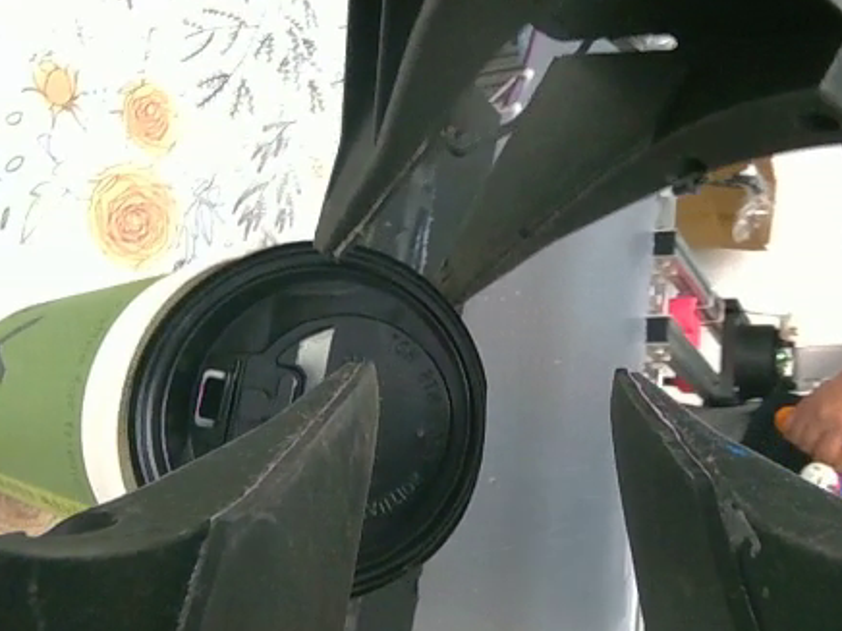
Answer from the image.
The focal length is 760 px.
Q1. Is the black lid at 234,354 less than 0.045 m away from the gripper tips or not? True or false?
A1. false

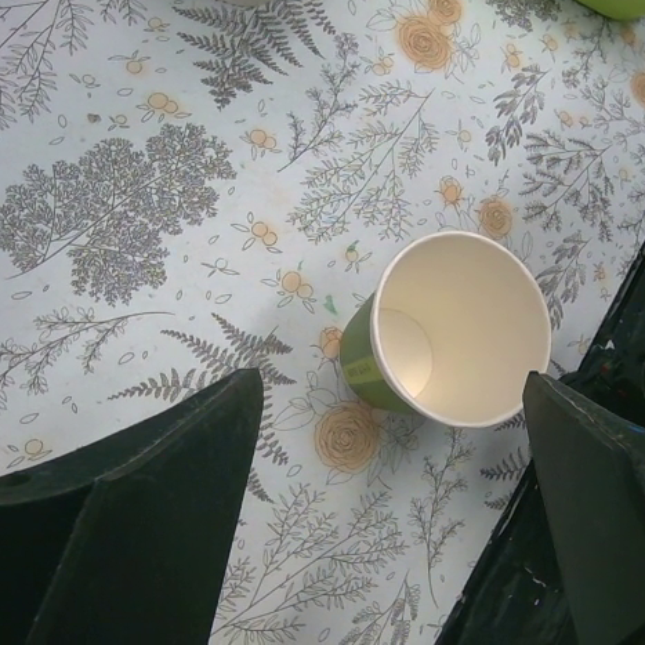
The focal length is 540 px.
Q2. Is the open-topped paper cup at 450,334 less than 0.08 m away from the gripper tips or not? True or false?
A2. false

